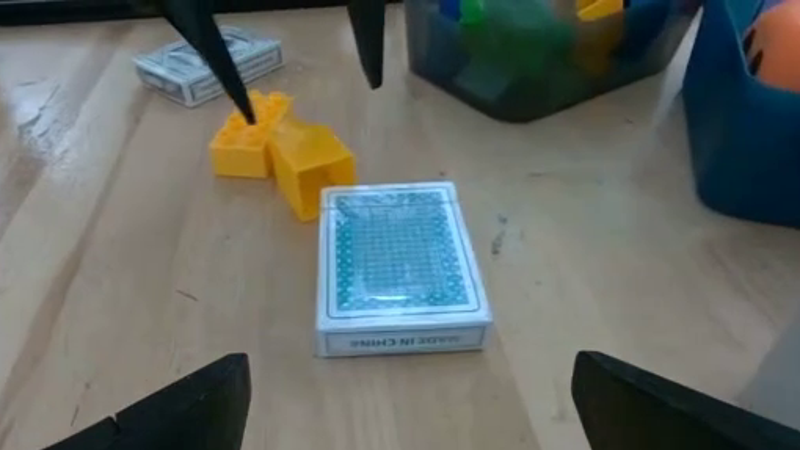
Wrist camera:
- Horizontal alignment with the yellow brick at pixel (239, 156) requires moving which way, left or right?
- Left
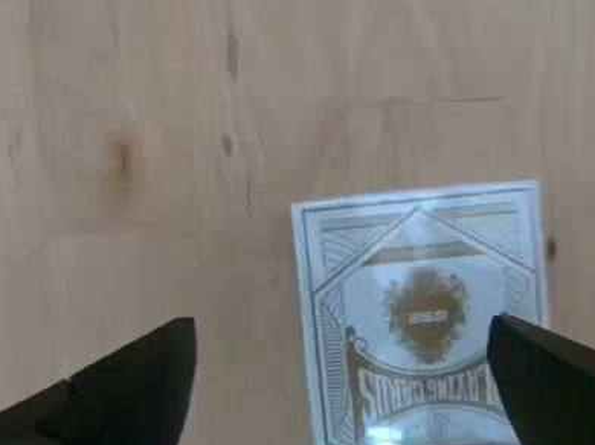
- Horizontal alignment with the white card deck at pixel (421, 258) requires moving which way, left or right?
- Right
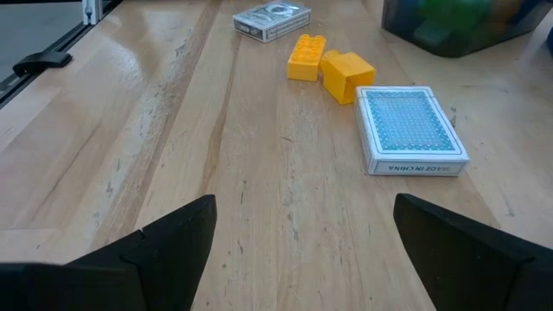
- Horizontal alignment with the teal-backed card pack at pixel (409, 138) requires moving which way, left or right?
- Right
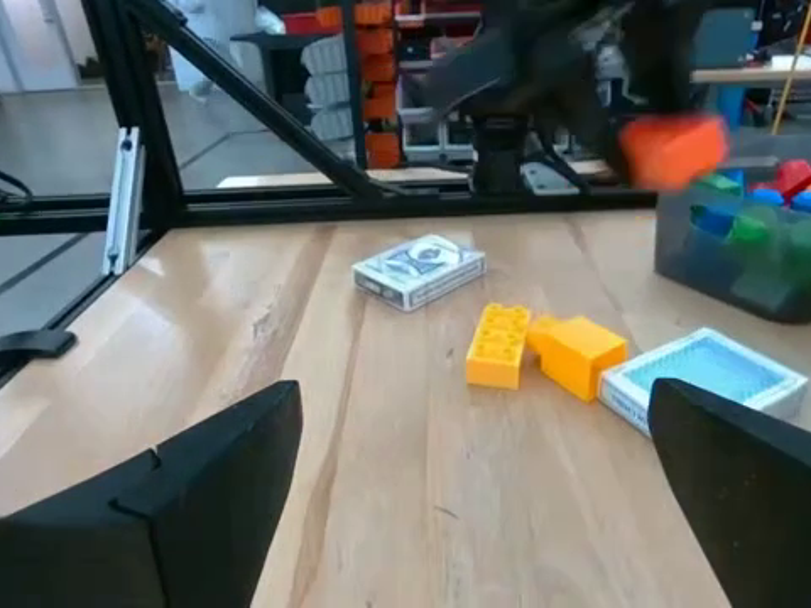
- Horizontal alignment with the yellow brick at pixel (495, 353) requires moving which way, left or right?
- Right
